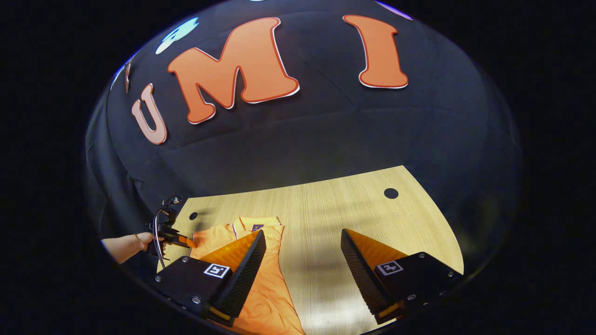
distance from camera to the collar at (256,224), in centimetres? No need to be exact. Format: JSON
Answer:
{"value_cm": 44}
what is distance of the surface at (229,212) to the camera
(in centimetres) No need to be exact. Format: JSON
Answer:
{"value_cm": 53}
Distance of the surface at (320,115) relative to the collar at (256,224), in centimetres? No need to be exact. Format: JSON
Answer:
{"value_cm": 42}
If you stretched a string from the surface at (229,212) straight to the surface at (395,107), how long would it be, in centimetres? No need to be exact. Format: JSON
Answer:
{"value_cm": 71}
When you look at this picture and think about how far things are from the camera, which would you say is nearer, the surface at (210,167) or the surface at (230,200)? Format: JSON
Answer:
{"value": "surface at (210,167)"}
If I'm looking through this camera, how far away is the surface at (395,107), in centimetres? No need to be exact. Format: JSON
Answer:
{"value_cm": 33}
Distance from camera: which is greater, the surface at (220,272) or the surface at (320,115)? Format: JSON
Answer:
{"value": "surface at (320,115)"}
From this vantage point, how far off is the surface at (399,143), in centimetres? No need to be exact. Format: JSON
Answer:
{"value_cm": 42}
